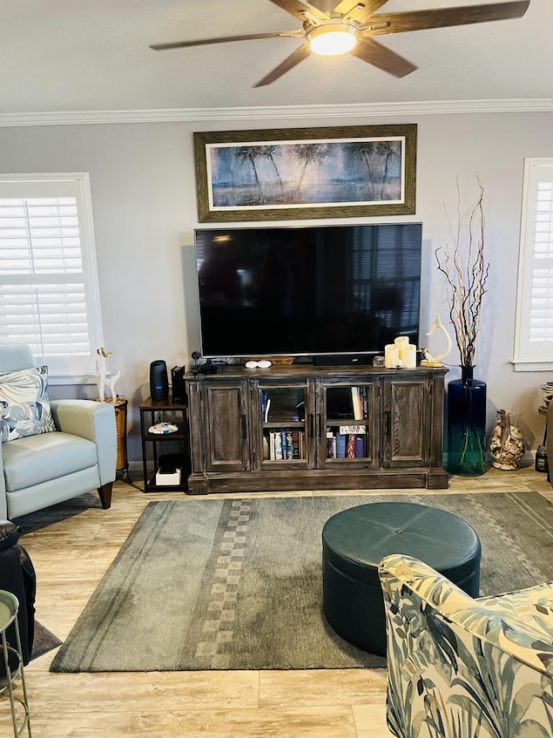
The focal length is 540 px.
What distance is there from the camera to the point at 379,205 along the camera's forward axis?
3934 mm

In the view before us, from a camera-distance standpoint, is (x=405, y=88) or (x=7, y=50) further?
(x=405, y=88)

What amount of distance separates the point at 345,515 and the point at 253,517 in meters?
1.08

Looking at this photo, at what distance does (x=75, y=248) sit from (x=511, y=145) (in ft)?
10.8

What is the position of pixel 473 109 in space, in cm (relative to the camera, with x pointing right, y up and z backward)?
(140, 185, -383)

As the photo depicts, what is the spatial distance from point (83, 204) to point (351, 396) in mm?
2396

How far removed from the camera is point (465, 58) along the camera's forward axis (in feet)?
9.76

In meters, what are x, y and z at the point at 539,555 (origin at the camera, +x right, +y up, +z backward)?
(1.38, -0.98, -2.84)

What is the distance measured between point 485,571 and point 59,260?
3482 mm

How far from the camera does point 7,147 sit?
3891 millimetres

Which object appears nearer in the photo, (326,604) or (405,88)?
(326,604)

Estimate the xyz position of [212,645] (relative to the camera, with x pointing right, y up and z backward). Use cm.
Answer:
(-26, -113, -221)

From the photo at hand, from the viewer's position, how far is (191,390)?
12.1 feet

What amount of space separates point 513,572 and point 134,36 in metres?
3.19

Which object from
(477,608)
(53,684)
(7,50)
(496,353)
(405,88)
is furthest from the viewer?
(496,353)

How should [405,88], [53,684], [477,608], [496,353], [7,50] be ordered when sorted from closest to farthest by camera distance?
[477,608], [53,684], [7,50], [405,88], [496,353]

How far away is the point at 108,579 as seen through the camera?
272cm

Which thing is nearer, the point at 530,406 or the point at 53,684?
the point at 53,684

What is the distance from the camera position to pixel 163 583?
268 centimetres

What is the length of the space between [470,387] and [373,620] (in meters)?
2.22

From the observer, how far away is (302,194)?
154 inches

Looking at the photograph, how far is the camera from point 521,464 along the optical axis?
13.6 feet

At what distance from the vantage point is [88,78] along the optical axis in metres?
3.14
